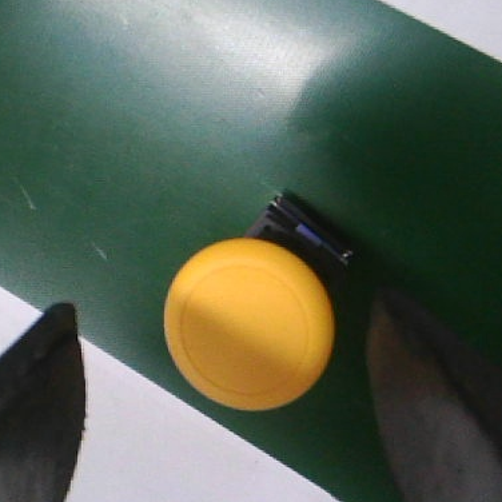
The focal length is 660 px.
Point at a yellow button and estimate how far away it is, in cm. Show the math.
Position in the image: (247, 311)
Opposite edges: (248, 238), (248, 409)
Size in pixels = 409 - 238 = 171 px
Real size ≈ 3.9 cm
Distance from the camera = focal length · real size / size in pixels = 660 · 3.9 / 171 = 15.1 cm
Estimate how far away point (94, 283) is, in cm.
23.1
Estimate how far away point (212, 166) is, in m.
0.219
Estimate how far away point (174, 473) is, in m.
0.306
